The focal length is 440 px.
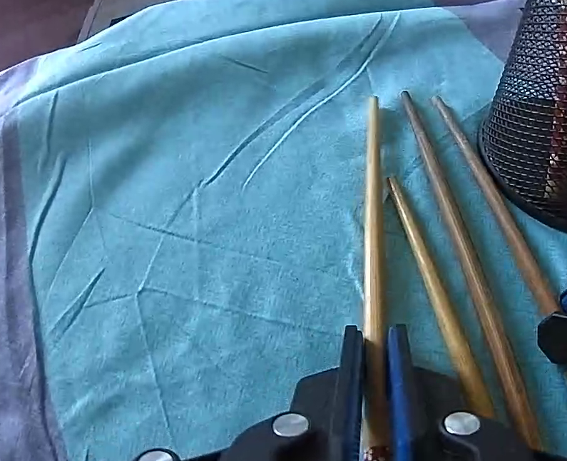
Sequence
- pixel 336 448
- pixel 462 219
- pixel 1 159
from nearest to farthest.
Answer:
1. pixel 336 448
2. pixel 462 219
3. pixel 1 159

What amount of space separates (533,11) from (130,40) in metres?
0.199

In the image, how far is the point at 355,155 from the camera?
0.173m

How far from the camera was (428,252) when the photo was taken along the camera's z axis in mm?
141

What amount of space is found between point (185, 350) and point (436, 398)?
76 millimetres

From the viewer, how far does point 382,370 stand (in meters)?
0.113

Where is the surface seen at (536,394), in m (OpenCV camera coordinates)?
(0.075, 0.051, 0.111)

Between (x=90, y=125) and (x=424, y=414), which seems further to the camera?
(x=90, y=125)

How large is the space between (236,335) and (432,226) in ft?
0.255

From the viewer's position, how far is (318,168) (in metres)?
0.169

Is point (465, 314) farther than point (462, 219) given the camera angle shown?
No

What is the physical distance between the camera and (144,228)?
157 mm

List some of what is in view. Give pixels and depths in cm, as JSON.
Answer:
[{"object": "red-flowered chopstick", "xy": [375, 267], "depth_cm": 13.8}, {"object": "desk", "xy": [154, 210], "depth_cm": 16.1}]

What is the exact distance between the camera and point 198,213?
0.159 m

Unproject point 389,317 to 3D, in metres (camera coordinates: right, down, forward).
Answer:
(0.032, 0.027, 0.132)

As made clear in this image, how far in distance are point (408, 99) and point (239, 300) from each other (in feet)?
0.389

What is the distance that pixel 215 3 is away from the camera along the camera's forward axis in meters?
0.238

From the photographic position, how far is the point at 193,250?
0.151 m
